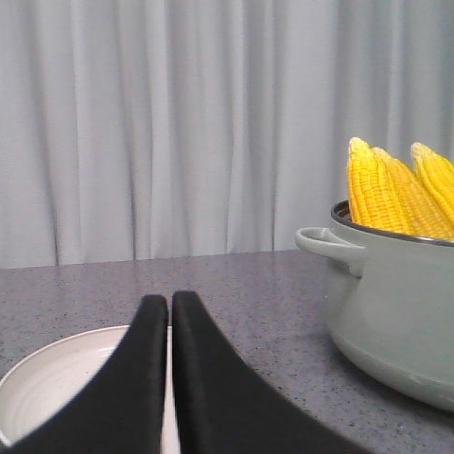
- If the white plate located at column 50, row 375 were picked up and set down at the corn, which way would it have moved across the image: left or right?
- Right.
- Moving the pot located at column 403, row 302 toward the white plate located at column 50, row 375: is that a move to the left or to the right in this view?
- Left.
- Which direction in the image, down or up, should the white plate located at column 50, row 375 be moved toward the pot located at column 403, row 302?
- Up.
